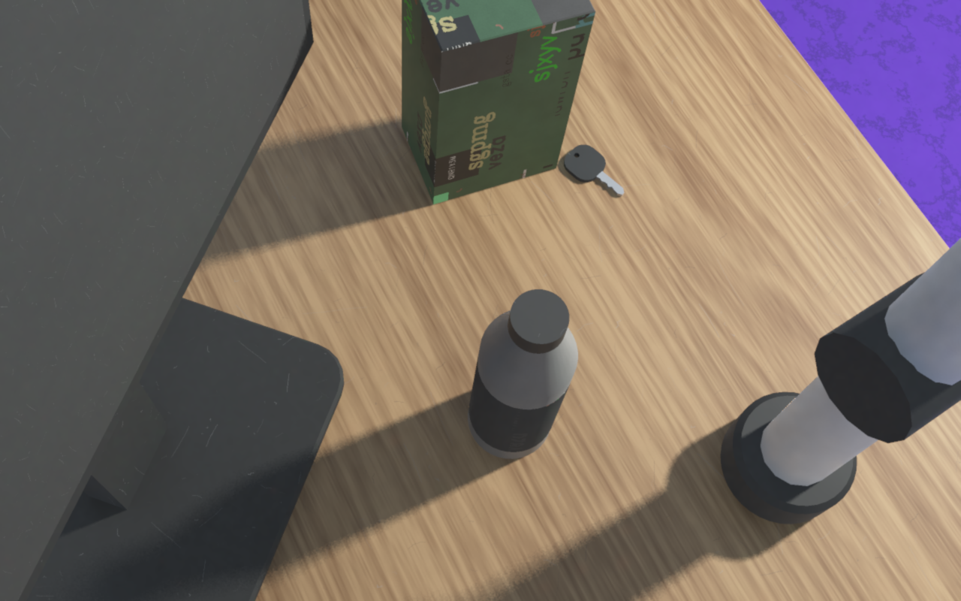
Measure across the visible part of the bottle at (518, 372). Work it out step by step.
Physical size ≈ 5.1 cm
Edge pixels: (476, 364), (569, 382)
Apparent size = √((569 − 476)² + (382 − 364)²) = 95 px
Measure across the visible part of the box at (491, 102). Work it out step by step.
Physical size ≈ 11.7 cm
Edge pixels: (402, 102), (572, 102)
Apparent size = 572 − 402 = 170 px
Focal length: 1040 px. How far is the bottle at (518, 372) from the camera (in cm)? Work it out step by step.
Depth = focal length × physical size / apparent size = 1040 × 5.1 / 95 = 55.8 cm
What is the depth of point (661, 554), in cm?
63.7
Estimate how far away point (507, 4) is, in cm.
59.1
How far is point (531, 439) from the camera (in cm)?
62.2
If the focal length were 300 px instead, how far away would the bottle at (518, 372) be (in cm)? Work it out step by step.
Depth = focal length × physical size / apparent size = 300 × 5.1 / 95 = 16.1 cm
